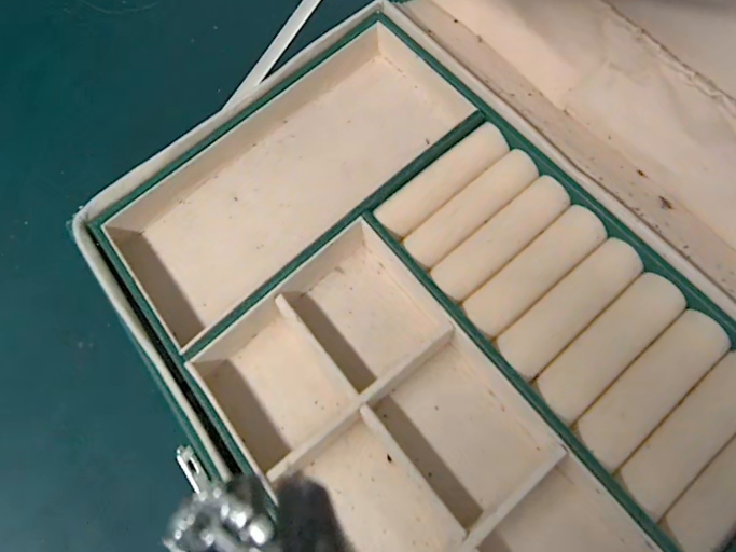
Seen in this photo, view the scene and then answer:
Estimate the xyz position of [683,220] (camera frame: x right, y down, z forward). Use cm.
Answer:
(11.8, -2.4, 30.6)

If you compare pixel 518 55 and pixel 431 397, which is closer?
pixel 431 397

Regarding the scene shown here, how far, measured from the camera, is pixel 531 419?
27.7 cm

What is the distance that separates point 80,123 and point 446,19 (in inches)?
7.86

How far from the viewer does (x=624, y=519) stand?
26.3 cm

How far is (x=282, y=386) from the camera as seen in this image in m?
0.28

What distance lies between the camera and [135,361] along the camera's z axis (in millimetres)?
326

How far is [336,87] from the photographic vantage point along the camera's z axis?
0.33 meters

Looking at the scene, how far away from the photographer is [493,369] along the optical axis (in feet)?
0.92

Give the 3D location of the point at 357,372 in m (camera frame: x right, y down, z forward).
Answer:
(-0.006, 0.031, 0.286)

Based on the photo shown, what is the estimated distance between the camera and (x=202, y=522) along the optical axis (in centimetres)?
9.0

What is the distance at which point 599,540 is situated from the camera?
0.871 feet

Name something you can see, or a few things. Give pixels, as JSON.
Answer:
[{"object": "jewelry chain", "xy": [223, 530]}]

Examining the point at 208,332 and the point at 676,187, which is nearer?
the point at 208,332

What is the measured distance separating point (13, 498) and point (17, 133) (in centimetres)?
17.5

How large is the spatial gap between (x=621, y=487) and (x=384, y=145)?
0.15 metres

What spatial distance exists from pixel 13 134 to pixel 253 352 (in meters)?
0.20
